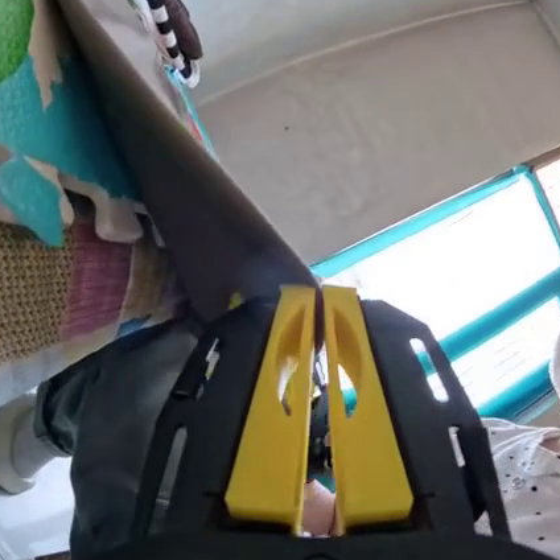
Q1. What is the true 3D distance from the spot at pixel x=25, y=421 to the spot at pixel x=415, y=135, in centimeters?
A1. I get 219.1 cm.

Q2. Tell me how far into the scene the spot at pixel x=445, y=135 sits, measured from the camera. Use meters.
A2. It's about 1.984 m away.

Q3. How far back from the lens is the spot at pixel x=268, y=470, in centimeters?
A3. 6.8 cm.

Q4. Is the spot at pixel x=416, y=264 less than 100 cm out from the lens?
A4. Nope.

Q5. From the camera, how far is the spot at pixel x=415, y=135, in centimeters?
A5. Depth: 199.2 cm.

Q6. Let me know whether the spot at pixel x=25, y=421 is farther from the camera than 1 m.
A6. Nope.

